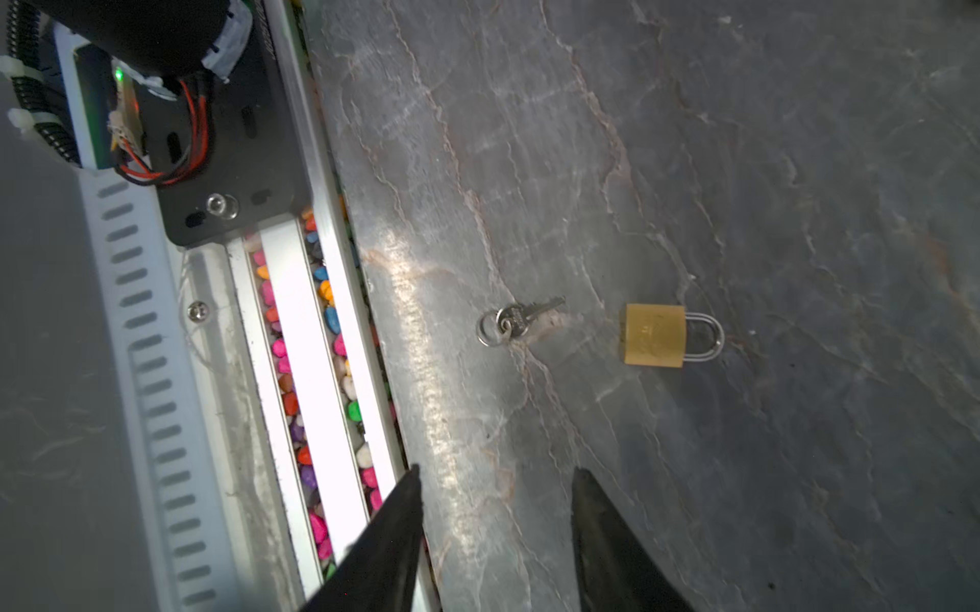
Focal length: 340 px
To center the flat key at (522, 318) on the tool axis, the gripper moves 1.4 centimeters right and 0.8 centimeters up.
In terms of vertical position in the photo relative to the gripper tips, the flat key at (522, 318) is further up.
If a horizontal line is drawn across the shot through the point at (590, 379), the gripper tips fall below it.
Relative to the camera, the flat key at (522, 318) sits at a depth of 15.8 centimeters.
